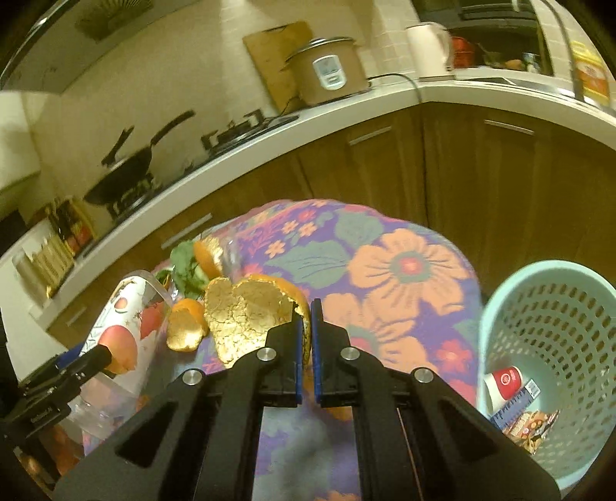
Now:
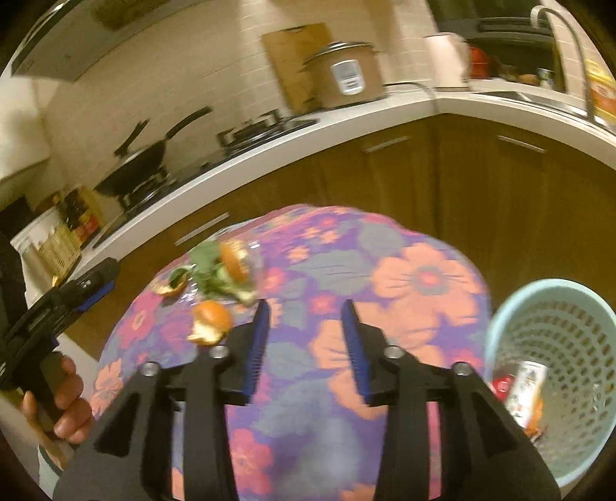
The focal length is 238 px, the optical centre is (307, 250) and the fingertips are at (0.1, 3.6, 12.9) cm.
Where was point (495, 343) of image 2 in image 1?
[488, 333]
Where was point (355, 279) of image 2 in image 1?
[331, 270]
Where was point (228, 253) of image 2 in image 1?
[201, 252]
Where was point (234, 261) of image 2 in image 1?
[208, 260]
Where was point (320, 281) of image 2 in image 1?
[296, 274]
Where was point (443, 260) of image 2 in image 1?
[425, 245]
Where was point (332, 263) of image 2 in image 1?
[308, 256]
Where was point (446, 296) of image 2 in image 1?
[429, 282]
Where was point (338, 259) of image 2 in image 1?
[315, 250]
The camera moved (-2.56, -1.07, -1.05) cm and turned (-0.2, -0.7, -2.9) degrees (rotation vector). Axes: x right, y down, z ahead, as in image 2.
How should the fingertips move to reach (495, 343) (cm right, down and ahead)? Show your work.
In image 1: (488, 333)
Lens distortion: too large to triangulate
Depth ≈ 17.7 cm
Right of the camera ≈ 19.9 cm
Down from the camera ≈ 9.9 cm
From the fingertips = (right, down, depth) - fingertips = (19.9, 9.9, 17.7) - (0.1, 3.6, 12.9) = (19.8, 6.3, 4.8) cm
Is that point where the fingertips would close? no
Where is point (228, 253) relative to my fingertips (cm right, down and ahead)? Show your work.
In image 1: (201, 252)
Lens distortion: too large to triangulate
Depth ≈ 24.0 cm
Right of the camera ≈ -8.3 cm
Down from the camera ≈ 0.3 cm
From the fingertips = (right, down, depth) - fingertips = (-8.3, 0.3, 24.0) - (0.1, 3.6, 12.9) = (-8.4, -3.3, 11.1) cm
Is that point where the fingertips would close? no
